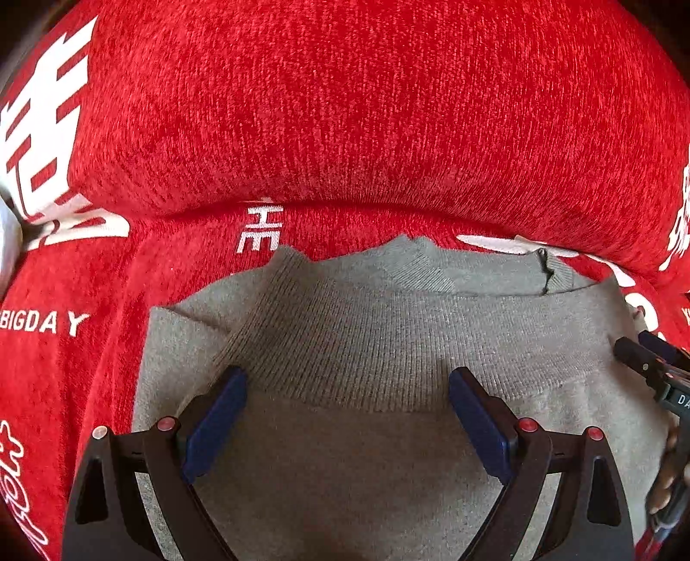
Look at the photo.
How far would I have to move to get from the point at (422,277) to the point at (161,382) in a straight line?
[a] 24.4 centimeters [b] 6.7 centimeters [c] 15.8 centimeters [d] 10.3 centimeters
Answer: c
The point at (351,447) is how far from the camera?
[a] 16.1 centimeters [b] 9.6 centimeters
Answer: b
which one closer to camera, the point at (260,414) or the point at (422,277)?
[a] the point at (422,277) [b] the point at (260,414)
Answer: b
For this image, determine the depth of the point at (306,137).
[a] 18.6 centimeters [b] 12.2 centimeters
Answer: b
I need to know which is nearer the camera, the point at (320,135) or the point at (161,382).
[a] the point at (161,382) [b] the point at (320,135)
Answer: a
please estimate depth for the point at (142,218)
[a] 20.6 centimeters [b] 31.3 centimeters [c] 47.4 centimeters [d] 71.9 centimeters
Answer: a
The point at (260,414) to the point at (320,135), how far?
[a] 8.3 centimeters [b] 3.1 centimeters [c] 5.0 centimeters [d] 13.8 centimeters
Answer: d
